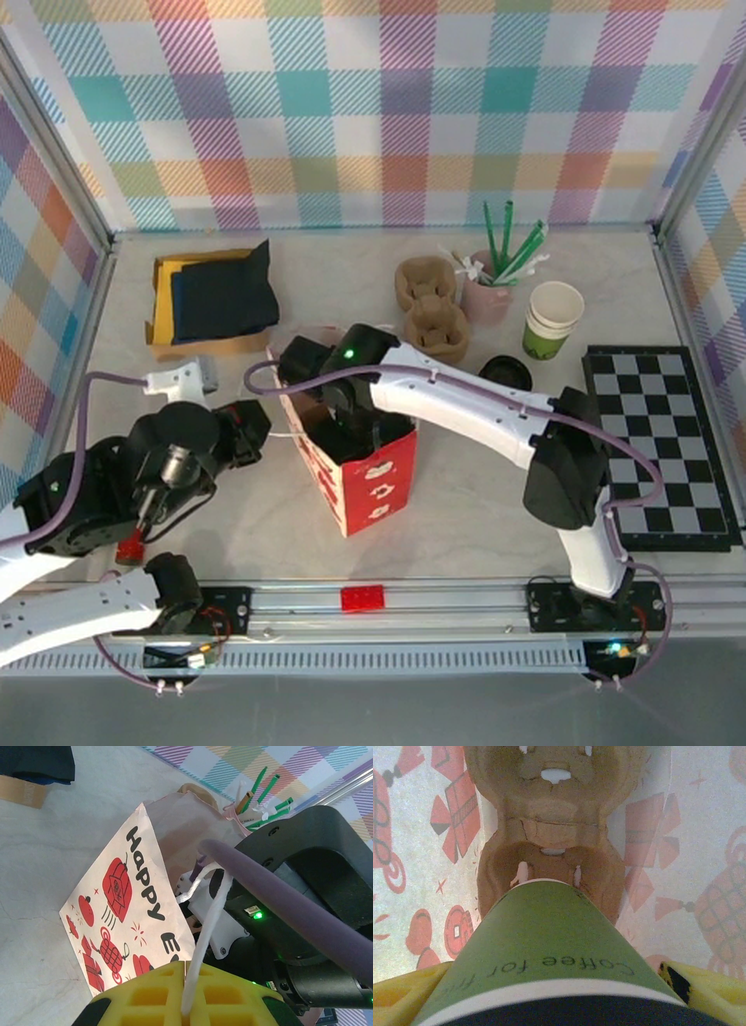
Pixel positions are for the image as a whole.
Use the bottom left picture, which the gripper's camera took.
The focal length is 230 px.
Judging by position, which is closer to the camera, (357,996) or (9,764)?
(357,996)

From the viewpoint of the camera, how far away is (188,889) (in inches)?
7.83

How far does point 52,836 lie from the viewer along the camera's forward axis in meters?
0.37

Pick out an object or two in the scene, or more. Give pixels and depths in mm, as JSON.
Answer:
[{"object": "bag", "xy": [125, 898], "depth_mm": 194}]

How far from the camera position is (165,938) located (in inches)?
6.35

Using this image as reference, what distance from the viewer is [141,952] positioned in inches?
7.45

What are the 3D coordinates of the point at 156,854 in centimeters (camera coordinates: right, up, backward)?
(-1.8, 2.2, -15.7)

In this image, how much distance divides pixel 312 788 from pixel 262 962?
84.6 cm

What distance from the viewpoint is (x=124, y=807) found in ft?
1.60

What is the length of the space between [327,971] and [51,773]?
1.320ft

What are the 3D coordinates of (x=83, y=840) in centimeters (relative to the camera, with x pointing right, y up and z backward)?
(-17.7, 8.3, -40.4)

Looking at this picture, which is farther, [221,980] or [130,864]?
[130,864]

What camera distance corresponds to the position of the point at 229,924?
20.6 centimetres

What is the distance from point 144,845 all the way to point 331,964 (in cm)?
13.7

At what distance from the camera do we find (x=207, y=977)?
7.5 cm

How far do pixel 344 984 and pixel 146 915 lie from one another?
0.429ft

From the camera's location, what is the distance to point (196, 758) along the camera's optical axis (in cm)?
66.5
